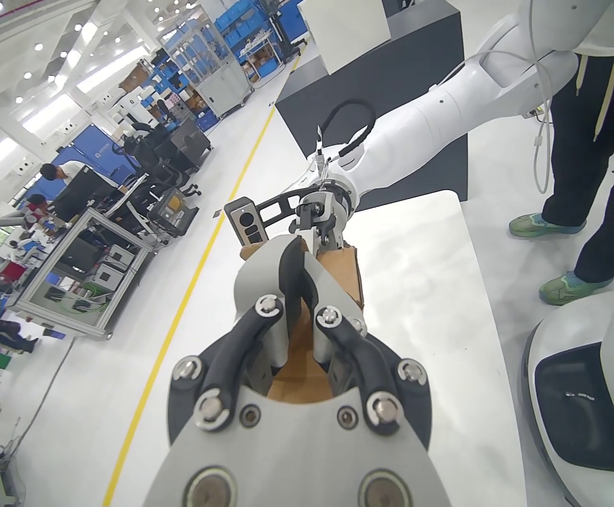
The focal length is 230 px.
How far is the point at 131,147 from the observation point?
2.883 meters

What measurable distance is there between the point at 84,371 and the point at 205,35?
6.861 metres

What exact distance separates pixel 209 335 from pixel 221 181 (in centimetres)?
234.1

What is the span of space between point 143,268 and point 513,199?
372.2 centimetres

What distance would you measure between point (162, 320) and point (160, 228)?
1.344m

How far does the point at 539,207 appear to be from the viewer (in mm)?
1060

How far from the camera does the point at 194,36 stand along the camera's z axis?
480.4 centimetres

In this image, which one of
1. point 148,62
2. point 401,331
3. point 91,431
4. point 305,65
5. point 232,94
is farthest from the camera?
point 148,62

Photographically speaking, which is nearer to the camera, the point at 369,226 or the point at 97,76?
the point at 369,226

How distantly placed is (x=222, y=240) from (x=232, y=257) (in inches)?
13.60

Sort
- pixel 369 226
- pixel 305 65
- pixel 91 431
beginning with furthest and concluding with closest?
pixel 91 431
pixel 305 65
pixel 369 226

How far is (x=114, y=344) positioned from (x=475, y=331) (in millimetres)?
3086

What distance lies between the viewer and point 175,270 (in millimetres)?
2513

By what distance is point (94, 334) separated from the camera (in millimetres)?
2348

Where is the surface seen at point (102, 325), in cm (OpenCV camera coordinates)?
(-216.6, 76.3, 240.8)

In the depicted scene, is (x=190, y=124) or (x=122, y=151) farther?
(x=190, y=124)

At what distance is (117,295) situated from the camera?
2558 mm

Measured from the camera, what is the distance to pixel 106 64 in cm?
593.7

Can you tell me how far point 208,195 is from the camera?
324.8 centimetres

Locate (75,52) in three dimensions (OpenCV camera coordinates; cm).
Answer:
(-611.2, -556.9, 541.9)

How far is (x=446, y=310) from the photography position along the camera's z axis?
1.451 ft

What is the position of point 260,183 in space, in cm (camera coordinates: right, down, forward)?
(-44.3, -83.6, 263.3)

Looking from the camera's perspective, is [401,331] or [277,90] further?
[277,90]
